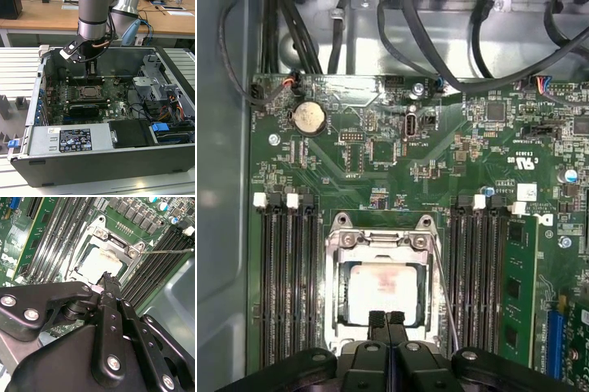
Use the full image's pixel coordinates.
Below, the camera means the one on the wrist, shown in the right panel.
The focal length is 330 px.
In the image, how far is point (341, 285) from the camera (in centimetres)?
20.9

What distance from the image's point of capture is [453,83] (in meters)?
0.197

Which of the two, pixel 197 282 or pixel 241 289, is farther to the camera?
pixel 241 289

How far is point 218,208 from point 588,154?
0.768ft

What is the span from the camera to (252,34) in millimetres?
212

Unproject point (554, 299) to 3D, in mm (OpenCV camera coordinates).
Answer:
(107, 69, 222)

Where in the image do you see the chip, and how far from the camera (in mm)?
(383, 295), 206 mm

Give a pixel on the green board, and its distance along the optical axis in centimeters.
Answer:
(436, 170), 21.7 centimeters

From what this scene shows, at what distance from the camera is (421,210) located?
216 mm

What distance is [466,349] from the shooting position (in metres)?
0.112

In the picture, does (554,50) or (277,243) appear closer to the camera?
(277,243)

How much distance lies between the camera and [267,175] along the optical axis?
0.687 ft

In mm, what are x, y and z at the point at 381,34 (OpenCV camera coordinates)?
(-7, -107, 215)

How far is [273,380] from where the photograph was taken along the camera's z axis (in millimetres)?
89

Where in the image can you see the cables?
(424,43)

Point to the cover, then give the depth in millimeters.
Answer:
[383,255], 207 millimeters

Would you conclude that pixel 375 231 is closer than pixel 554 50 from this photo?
Yes

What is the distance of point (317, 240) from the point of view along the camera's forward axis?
21.0 centimetres

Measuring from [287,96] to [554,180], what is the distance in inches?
7.30

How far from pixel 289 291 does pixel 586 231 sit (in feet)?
0.660

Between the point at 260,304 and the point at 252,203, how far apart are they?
0.219ft
